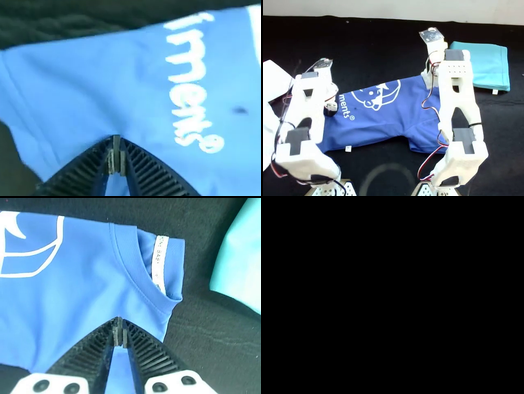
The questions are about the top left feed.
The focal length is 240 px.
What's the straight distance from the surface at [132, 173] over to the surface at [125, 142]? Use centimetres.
about 2.1 cm
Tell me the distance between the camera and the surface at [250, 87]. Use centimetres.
about 11.6 cm
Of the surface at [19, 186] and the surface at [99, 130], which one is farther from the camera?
the surface at [19, 186]
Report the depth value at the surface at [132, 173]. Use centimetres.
about 9.9 cm
